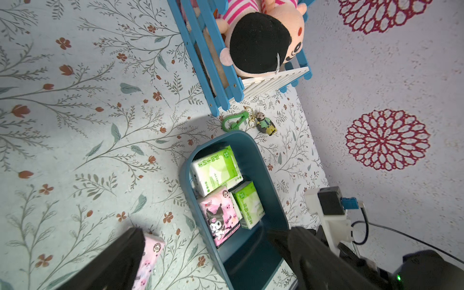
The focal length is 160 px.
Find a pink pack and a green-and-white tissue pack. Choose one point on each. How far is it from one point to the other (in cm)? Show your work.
Pink pack: at (216, 206), depth ≈ 26.0 cm
Green-and-white tissue pack: at (215, 170), depth ≈ 27.1 cm
Gap across the image ≈ 5.2 cm
Depth gap = 27.1 − 26.0 = 1.1 cm
Total distance = √(gap across the image² + depth gap²) = √(5.2² + 1.1²) = 5.3 cm
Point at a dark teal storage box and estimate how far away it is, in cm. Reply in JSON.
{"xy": [247, 260], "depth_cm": 31.9}
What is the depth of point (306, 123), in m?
0.591
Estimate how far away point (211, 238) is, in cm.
23.9
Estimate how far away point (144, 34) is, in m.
0.320
